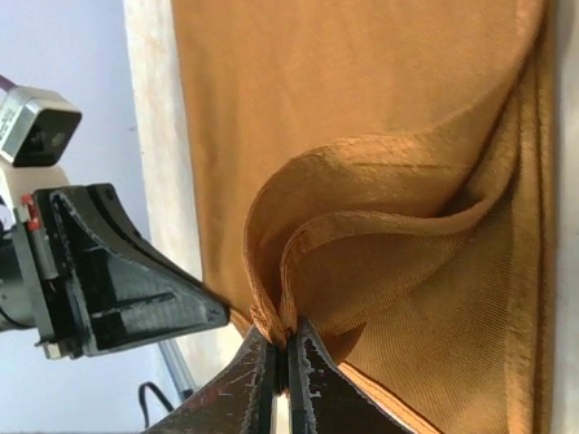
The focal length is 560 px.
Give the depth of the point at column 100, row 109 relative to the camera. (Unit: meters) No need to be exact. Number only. 0.64
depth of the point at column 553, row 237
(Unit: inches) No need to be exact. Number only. 5
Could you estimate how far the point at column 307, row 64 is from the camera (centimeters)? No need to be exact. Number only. 21
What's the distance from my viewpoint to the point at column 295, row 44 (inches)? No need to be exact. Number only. 8
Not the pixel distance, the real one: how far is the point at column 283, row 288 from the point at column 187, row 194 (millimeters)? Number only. 322
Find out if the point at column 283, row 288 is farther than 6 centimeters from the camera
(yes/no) Yes.
